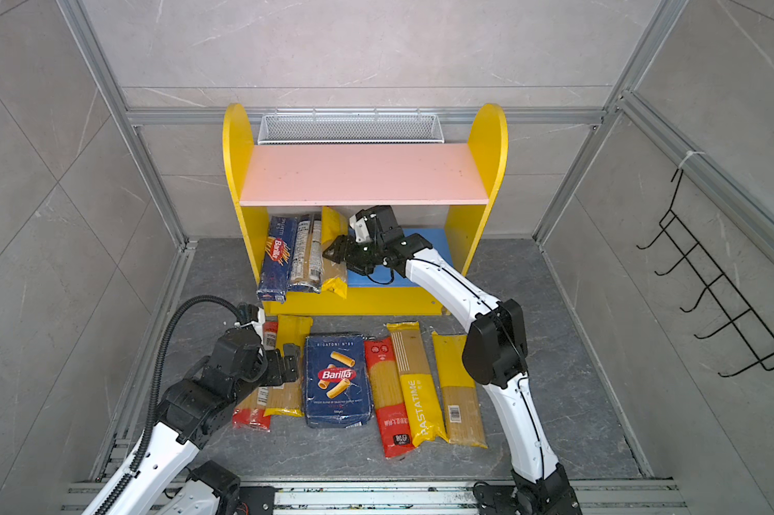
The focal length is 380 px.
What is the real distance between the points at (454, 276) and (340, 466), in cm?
47.7
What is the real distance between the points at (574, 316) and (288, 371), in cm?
88.7
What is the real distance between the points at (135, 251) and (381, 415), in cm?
76.4
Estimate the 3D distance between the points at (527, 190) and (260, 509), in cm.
107.7
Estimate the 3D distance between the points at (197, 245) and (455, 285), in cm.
88.8
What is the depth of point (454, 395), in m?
0.881
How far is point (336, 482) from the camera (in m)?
0.794
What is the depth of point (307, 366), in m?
0.877
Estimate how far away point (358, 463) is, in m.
0.807
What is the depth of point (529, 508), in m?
0.660
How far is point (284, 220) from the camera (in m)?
1.027
